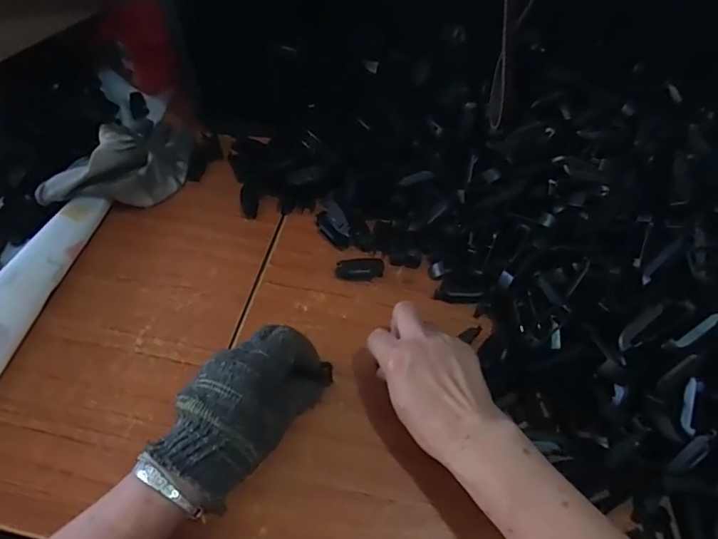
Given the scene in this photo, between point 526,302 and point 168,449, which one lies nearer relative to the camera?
point 168,449

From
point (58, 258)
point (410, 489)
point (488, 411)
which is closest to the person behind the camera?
point (488, 411)

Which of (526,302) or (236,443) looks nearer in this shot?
(236,443)

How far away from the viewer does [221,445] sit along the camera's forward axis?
0.358m

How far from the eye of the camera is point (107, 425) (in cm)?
42.9

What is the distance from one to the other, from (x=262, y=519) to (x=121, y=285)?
0.272 metres

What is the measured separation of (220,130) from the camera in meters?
0.624

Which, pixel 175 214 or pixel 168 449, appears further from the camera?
pixel 175 214

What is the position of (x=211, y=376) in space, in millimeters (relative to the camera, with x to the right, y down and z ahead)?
(-117, 84, 388)

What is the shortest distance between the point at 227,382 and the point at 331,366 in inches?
4.18

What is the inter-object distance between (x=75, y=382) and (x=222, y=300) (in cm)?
15.0

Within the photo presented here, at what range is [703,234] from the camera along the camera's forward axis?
0.412m

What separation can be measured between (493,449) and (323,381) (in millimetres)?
165

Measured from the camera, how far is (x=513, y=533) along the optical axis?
0.309 m

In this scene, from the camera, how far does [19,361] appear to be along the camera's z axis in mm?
459

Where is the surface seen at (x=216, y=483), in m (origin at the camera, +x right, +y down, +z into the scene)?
(-0.104, 0.156, 0.357)

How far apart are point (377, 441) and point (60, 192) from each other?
41.6 cm

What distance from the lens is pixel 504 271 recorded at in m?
0.467

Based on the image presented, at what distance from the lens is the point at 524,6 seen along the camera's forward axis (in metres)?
0.455

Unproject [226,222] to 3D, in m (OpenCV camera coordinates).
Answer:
(-0.150, -0.053, 0.556)

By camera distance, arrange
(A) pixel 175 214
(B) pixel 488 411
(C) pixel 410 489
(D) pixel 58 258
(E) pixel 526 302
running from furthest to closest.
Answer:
(A) pixel 175 214, (D) pixel 58 258, (E) pixel 526 302, (C) pixel 410 489, (B) pixel 488 411

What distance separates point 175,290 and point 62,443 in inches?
6.54

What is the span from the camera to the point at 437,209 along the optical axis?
20.27 inches
